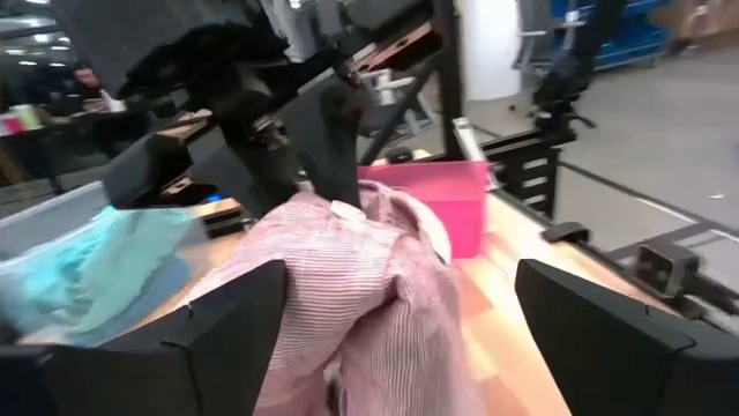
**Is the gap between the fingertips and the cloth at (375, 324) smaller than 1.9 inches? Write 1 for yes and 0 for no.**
1

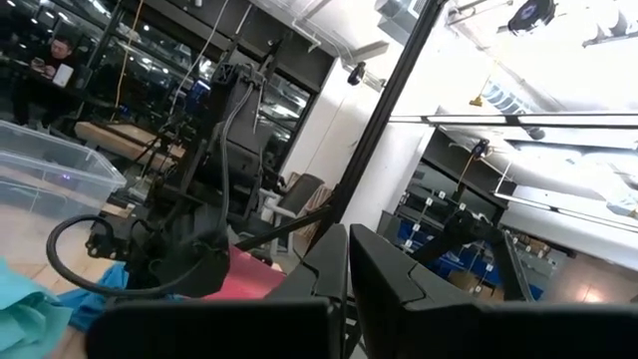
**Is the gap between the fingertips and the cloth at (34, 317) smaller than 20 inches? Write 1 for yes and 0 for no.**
1

